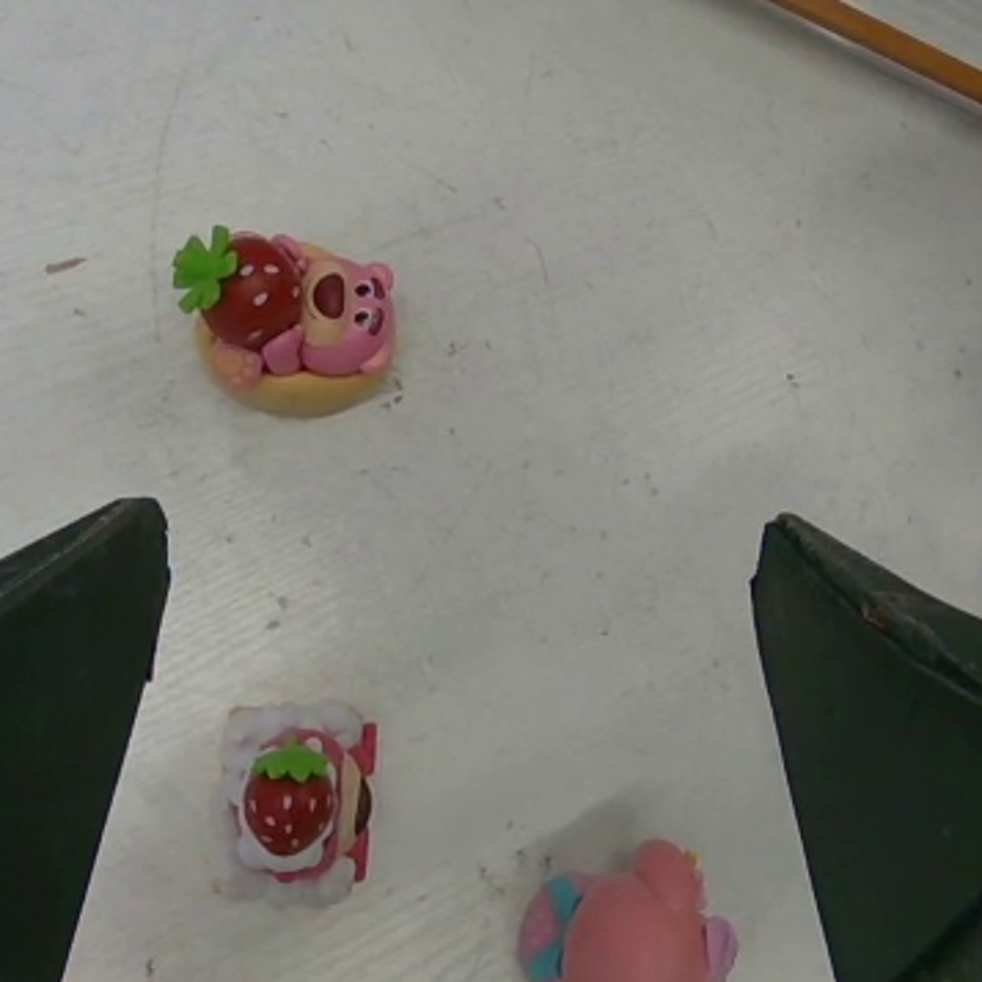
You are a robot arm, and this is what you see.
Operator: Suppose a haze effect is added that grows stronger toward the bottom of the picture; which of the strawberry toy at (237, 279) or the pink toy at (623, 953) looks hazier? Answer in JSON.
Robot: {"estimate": "the pink toy"}
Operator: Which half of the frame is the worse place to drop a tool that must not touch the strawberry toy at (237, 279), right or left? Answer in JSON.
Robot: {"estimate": "left"}
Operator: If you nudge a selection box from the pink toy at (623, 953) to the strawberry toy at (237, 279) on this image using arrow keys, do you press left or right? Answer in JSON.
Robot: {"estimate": "left"}
